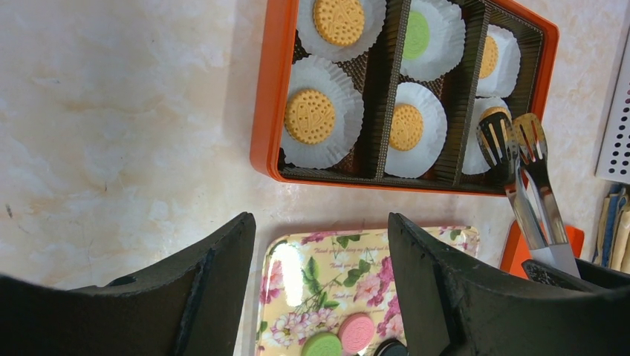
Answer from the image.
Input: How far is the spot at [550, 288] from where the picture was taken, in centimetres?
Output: The depth is 7.1 centimetres.
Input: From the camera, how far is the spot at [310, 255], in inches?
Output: Depth: 12.7 inches.
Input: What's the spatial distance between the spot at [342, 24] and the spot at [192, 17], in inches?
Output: roughly 4.9 inches
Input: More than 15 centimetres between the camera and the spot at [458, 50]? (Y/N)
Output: Y.
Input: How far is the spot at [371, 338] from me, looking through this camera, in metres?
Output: I'd say 0.364 metres.
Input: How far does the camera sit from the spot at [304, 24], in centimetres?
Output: Roughly 27.5 centimetres from the viewpoint.
